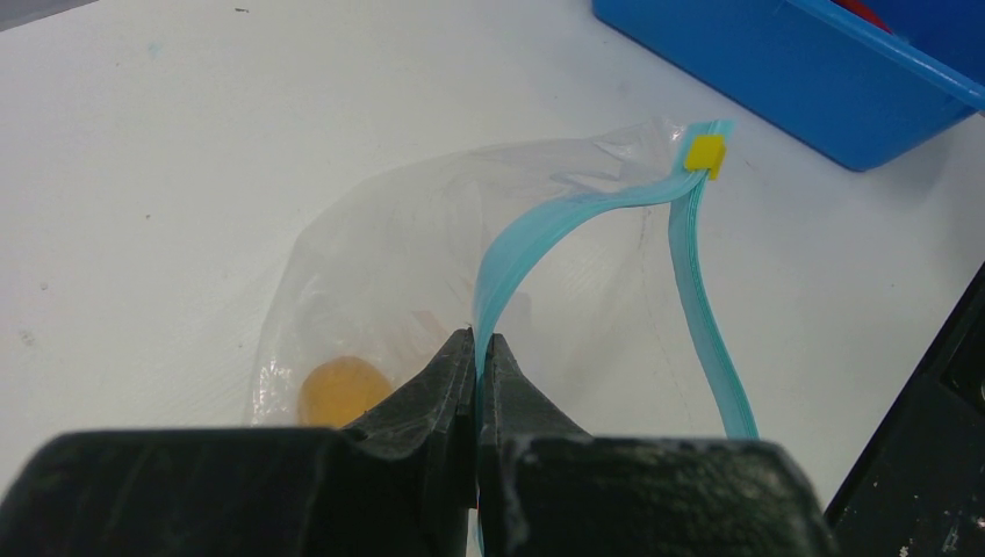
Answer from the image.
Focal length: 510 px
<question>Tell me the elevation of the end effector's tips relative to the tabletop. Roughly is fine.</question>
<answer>8 in</answer>
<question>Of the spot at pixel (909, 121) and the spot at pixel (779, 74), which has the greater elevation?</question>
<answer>The spot at pixel (909, 121)</answer>
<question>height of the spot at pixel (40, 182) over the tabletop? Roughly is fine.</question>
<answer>0 in</answer>
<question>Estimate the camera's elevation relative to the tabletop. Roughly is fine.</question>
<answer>13 in</answer>
